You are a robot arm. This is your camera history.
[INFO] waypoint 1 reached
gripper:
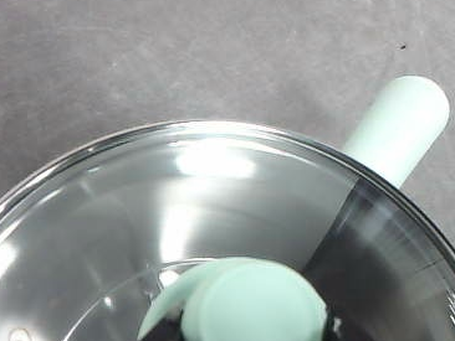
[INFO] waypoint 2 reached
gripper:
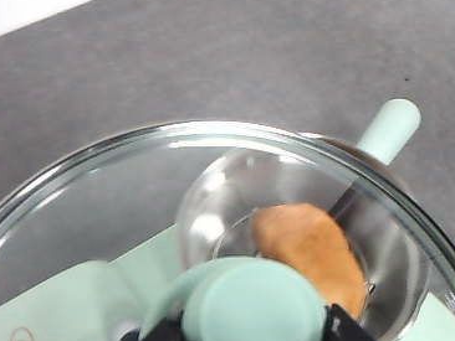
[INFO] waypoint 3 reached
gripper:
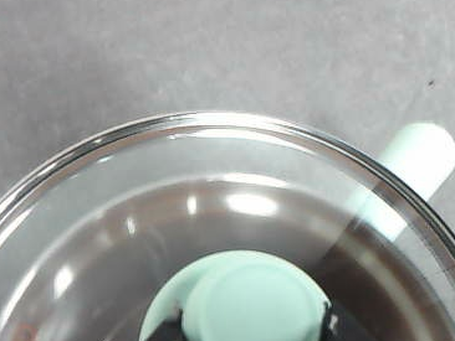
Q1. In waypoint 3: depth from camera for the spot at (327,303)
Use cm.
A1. approx. 11.7 centimeters

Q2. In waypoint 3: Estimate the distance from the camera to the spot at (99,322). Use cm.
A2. approx. 16.3 centimeters

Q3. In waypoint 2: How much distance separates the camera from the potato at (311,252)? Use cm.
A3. approx. 18.8 centimeters

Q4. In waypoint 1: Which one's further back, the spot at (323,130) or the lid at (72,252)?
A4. the spot at (323,130)

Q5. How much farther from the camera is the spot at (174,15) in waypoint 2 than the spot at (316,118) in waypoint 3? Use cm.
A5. 22.6 centimeters

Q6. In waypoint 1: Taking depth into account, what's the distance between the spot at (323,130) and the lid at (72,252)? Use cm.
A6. approx. 23.6 centimeters

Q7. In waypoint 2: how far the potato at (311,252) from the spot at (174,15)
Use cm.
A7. approx. 49.9 centimeters

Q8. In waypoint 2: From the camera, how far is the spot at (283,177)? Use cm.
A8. approx. 18.5 centimeters

